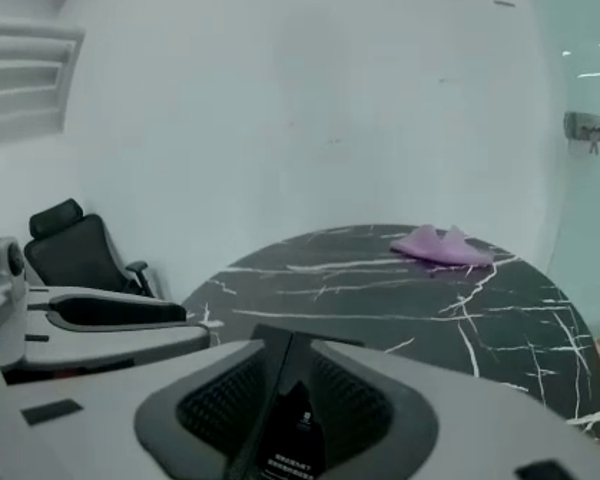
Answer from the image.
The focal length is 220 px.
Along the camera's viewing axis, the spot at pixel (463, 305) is 314mm out.
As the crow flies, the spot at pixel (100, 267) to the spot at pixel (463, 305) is 1573mm.
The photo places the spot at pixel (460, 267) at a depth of 406mm.
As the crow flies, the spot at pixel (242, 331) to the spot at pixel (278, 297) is 106mm.
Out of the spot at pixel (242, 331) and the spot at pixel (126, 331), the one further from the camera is the spot at pixel (242, 331).
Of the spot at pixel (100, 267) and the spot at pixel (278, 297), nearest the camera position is the spot at pixel (278, 297).
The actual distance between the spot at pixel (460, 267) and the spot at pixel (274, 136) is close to 646mm.
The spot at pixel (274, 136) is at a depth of 674mm.
